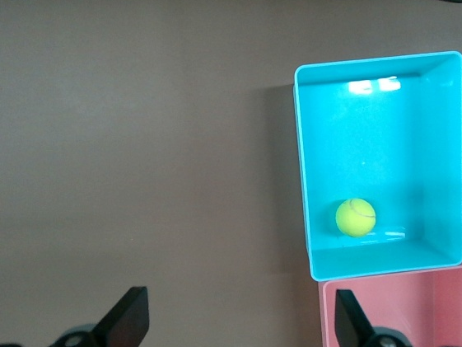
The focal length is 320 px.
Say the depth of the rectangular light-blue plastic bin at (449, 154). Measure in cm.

The depth is 49.5 cm.

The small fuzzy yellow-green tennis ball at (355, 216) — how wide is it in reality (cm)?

I'd say 6.7 cm.

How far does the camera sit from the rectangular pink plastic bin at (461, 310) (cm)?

I'd say 53.1 cm.

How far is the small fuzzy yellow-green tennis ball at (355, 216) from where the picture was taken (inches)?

21.0 in, roughly.

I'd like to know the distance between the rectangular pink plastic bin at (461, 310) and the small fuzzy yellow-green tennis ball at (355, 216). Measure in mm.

My estimate is 240 mm.

